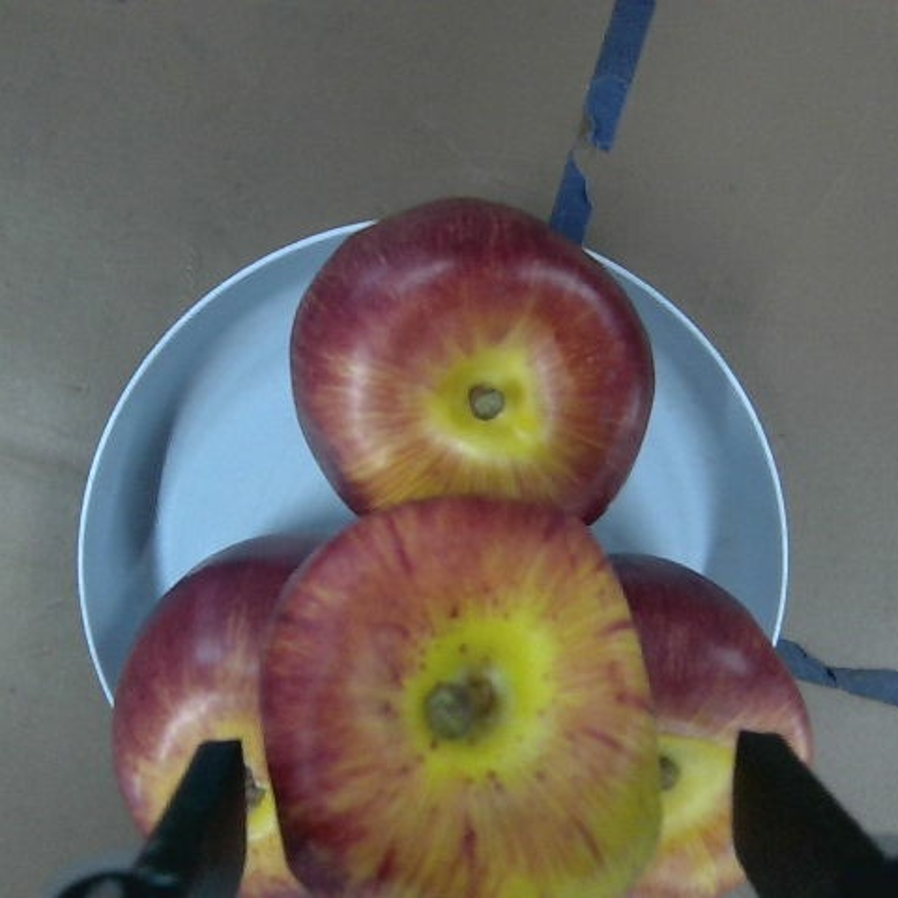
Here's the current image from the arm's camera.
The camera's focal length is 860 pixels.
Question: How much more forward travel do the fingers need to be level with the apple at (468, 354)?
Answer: 1.1 centimeters

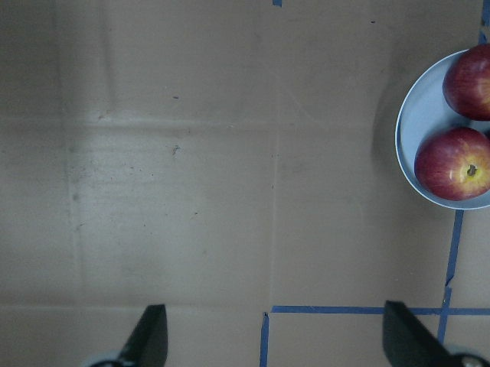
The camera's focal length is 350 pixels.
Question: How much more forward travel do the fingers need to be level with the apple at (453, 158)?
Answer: 20.5 centimeters

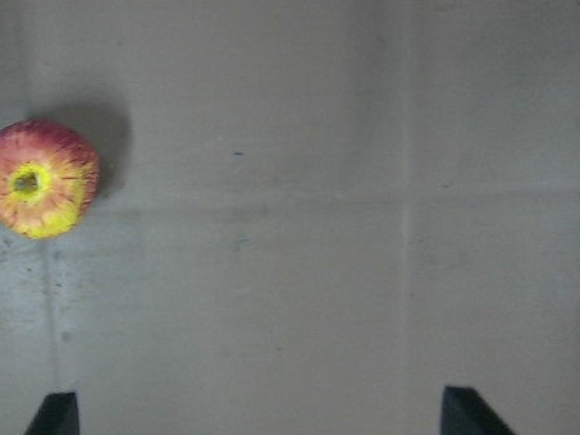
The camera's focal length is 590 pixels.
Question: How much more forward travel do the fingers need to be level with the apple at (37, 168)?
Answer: 17.4 centimeters

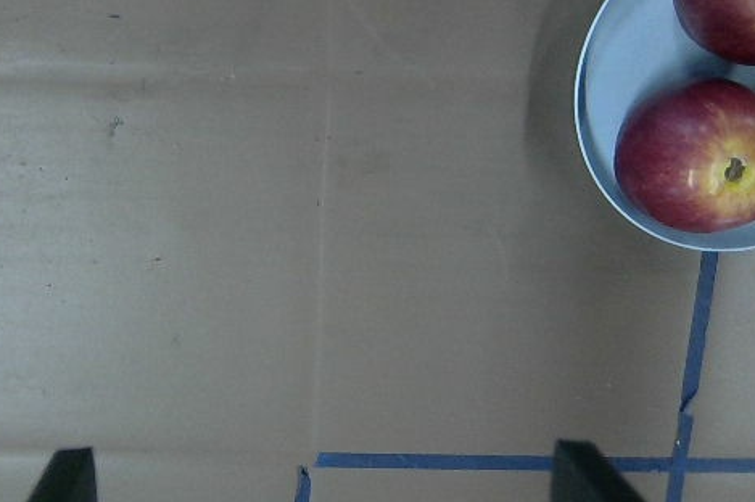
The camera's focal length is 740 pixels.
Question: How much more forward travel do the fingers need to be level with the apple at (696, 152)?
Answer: 20.7 centimeters

